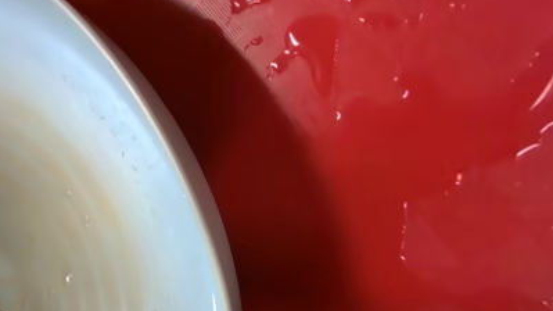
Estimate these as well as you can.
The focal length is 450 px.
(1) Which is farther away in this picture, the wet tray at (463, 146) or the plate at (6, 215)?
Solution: the plate
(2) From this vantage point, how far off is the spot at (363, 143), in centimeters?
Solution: 9.3cm
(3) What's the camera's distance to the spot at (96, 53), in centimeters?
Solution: 10.2cm
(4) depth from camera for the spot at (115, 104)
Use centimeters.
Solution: 10.5cm
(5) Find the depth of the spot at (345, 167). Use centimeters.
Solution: 9.5cm
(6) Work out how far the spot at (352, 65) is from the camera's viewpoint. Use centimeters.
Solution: 9.1cm
